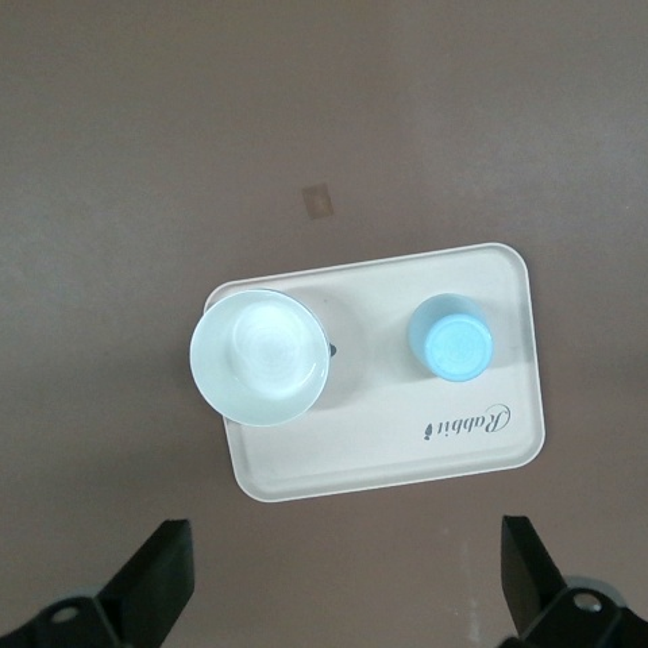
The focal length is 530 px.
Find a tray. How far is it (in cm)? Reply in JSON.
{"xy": [388, 424], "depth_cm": 51.4}
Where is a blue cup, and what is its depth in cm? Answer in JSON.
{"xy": [448, 330], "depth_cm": 41.5}
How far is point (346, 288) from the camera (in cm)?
49.5
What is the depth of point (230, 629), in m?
0.54
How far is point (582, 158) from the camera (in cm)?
48.1
